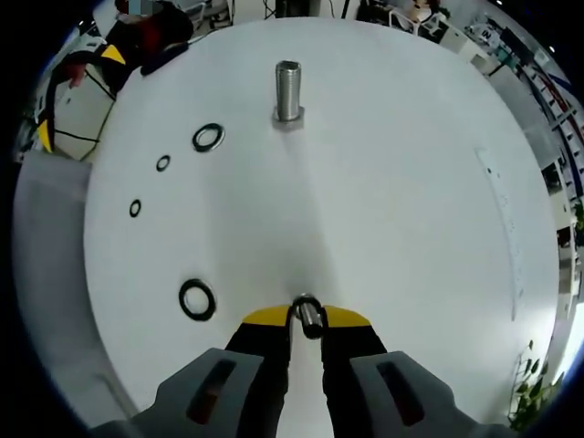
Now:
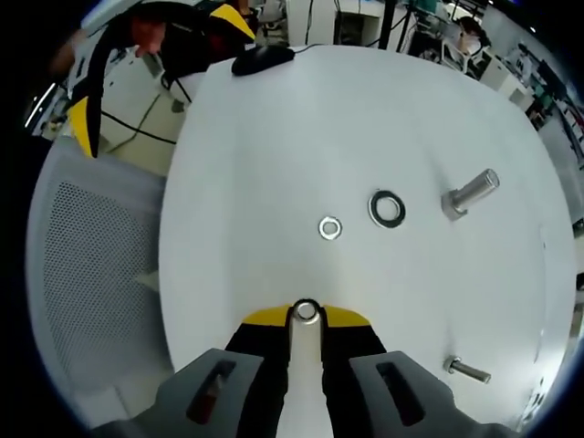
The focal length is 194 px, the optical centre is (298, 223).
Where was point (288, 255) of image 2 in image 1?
[141, 188]
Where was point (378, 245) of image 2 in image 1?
[197, 165]
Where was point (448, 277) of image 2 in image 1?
[278, 185]
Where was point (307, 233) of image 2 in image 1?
[153, 170]
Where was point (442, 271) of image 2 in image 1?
[267, 179]
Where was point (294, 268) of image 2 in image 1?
[142, 196]
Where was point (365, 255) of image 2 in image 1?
[186, 175]
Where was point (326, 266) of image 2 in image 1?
[159, 190]
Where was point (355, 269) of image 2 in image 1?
[178, 188]
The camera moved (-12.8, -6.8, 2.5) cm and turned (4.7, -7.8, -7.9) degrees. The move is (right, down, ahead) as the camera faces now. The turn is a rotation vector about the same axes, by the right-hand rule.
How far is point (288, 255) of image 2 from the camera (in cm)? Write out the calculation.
Match in image 1: (141, 188)
Lens distortion: too large to triangulate
Depth by eye ≈ 14.9 cm
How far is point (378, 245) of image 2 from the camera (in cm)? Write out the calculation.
Match in image 1: (197, 165)
Lens distortion: too large to triangulate
Depth by eye ≈ 14.7 cm
